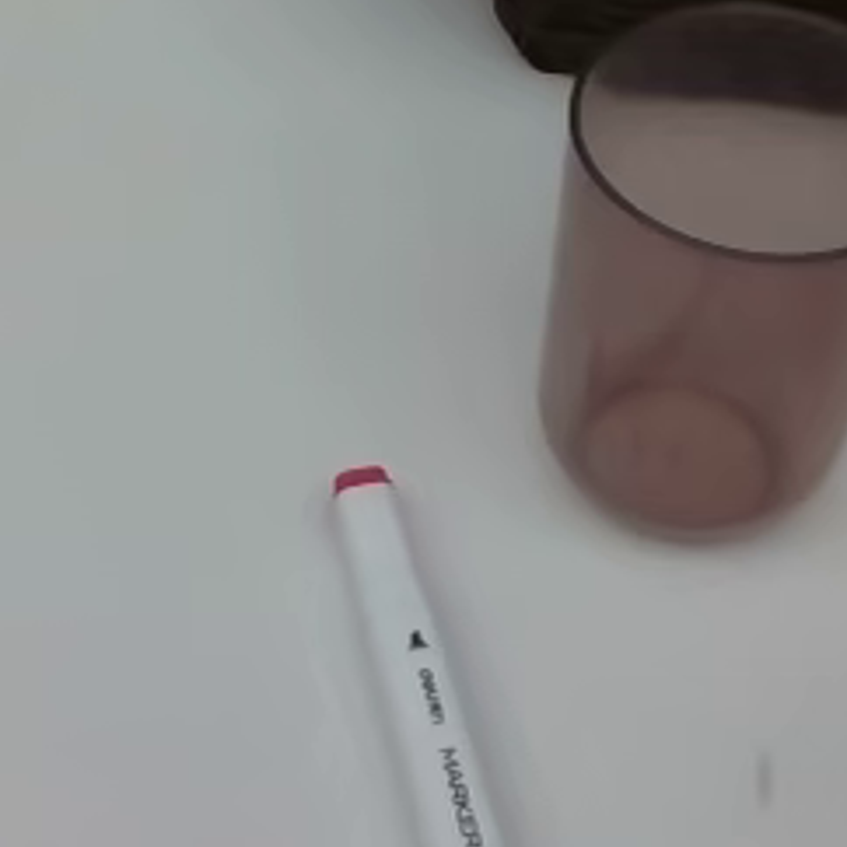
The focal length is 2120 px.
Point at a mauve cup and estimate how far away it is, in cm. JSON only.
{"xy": [743, 274], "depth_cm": 34.3}
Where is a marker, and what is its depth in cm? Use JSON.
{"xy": [460, 806], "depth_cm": 35.9}
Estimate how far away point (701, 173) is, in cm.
37.3
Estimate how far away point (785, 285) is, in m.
0.343
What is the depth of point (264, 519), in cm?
41.2
